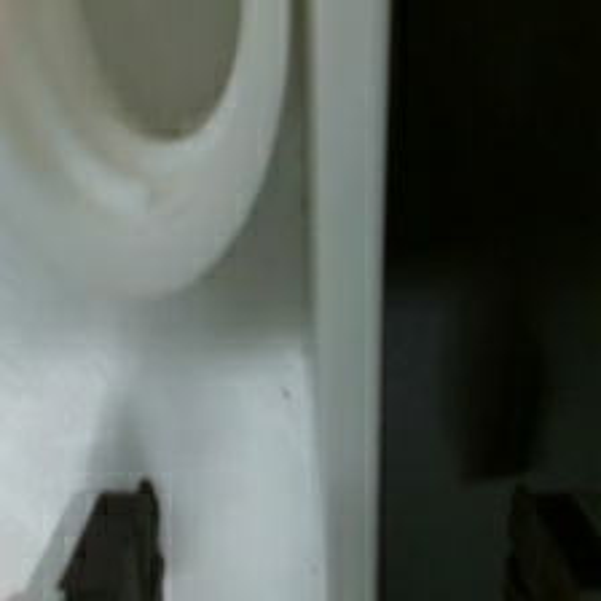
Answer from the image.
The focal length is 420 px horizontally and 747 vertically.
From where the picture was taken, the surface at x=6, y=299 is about 0.086 m away.
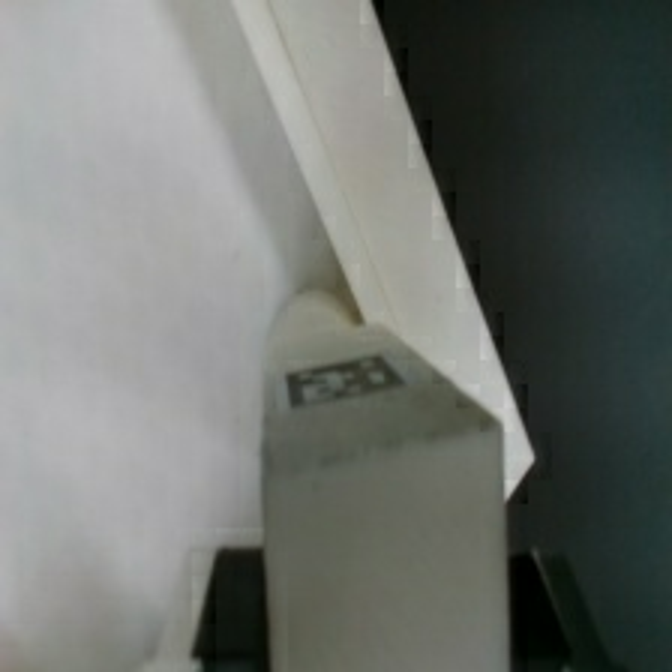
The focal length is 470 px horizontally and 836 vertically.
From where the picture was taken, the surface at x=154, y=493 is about 0.148 m away.
